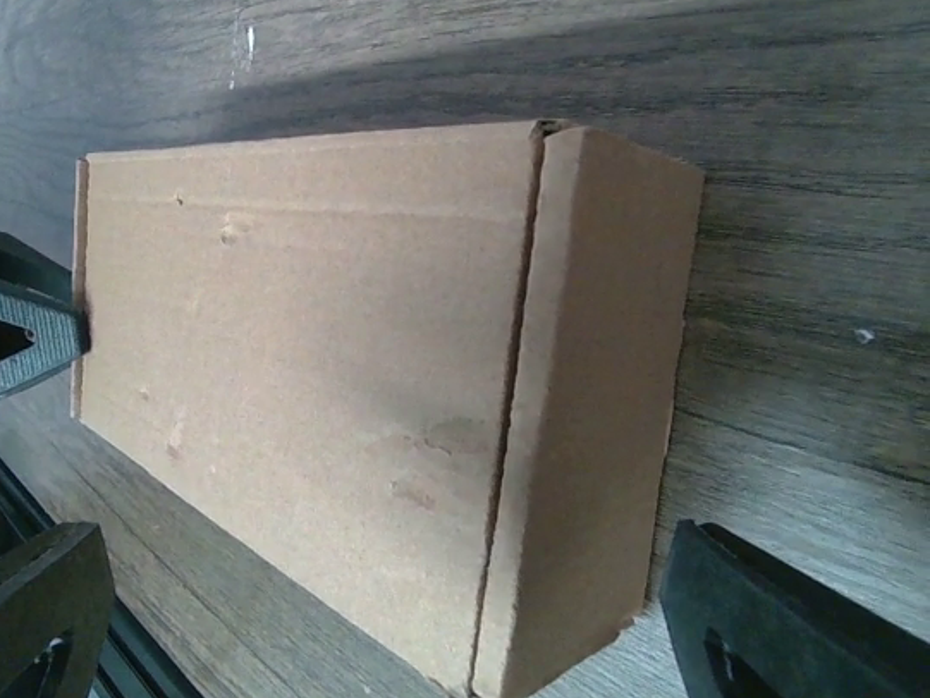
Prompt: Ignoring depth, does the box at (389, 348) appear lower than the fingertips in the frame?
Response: no

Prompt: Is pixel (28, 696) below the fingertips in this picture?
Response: yes

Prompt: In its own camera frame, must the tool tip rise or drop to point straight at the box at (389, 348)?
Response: up

